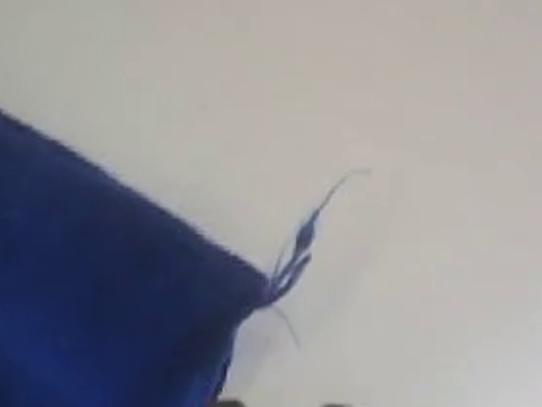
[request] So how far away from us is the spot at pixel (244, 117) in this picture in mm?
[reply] 311 mm
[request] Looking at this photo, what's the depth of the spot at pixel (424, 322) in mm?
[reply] 296 mm
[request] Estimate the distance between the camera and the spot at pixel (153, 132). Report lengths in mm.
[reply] 299 mm
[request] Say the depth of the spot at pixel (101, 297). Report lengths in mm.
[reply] 259 mm
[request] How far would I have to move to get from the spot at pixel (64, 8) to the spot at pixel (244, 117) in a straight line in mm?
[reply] 68 mm
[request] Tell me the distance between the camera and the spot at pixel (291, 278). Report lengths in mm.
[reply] 289 mm
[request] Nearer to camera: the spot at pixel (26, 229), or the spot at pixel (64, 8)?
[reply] the spot at pixel (26, 229)
